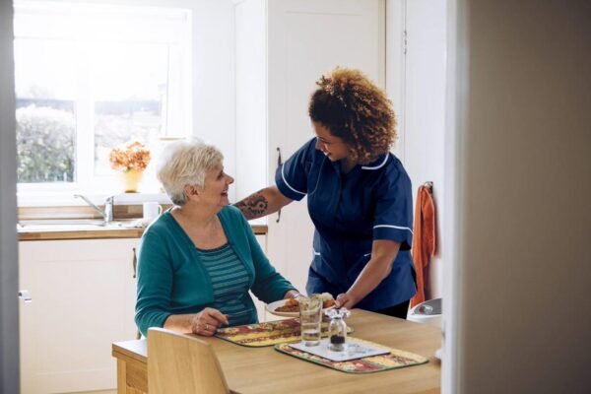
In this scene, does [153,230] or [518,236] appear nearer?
[518,236]

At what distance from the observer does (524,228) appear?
88cm

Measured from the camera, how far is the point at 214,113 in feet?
15.1

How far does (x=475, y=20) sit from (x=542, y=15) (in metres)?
0.08

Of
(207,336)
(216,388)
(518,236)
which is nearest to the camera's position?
(518,236)

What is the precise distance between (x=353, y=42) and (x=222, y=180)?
198 centimetres

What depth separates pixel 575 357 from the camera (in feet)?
2.92

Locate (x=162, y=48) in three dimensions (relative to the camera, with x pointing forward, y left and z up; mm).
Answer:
(4742, 798, 886)

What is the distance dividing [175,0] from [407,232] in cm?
254

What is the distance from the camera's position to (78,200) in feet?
14.6

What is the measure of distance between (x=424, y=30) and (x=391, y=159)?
61.4 inches

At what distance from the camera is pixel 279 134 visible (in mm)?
4082

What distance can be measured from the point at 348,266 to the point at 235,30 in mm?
2368

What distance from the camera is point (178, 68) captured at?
187 inches

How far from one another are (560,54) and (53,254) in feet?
10.9

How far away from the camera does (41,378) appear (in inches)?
150

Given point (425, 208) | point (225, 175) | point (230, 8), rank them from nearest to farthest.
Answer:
point (225, 175), point (425, 208), point (230, 8)

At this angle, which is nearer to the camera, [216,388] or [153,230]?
[216,388]

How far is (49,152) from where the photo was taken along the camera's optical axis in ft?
14.9

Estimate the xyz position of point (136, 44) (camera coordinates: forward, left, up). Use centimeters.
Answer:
(469, 94, 90)

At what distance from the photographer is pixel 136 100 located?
471 centimetres

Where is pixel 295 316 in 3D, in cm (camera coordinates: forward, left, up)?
(215, 0, -32)

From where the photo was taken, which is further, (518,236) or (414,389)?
(414,389)
